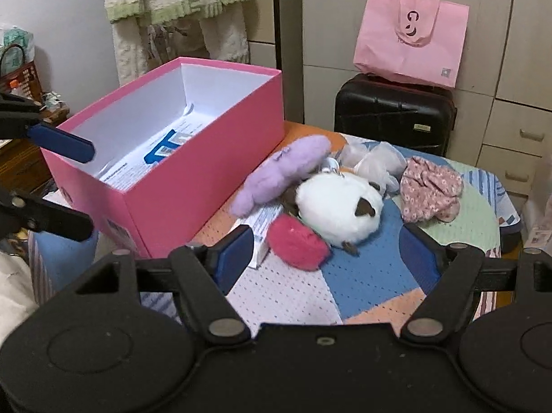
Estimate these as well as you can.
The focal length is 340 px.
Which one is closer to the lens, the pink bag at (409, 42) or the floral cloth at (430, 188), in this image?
floral cloth
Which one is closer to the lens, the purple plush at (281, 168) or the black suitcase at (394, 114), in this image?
purple plush
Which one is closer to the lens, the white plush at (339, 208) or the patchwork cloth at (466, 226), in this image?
white plush
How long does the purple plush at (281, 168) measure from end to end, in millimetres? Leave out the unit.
124
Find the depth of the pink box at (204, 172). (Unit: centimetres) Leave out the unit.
34.2
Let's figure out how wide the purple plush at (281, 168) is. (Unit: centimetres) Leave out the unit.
3.7
